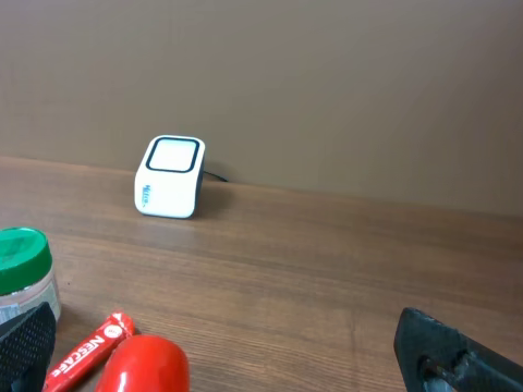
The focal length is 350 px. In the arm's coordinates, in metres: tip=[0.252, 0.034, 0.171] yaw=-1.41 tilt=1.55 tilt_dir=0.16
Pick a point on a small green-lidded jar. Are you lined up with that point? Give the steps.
Small green-lidded jar: pixel (4, 260)
Spot straight below the gripper: below the image
Error right in the image ≈ -0.170 m
Error up in the image ≈ 0.155 m
Image right, in the arm's axes = (cos(yaw), sin(yaw)) = (cos(-1.41), sin(-1.41)) = (0.160, -0.987)
Image up, in the arm's axes = (-sin(yaw), cos(yaw)) = (0.987, 0.160)
Move = error right * image right + error up * image up = -0.170 * (0.160, -0.987) + 0.155 * (0.987, 0.160) = (0.126, 0.193) m
Goal = tip + move = (0.252, 0.034) + (0.126, 0.193) = (0.378, 0.227) m
Distance to move = sqrt(0.126^2 + 0.193^2) = 0.230 m
Lined up (within 0.02 m)? 0.230 >= 0.02, so no
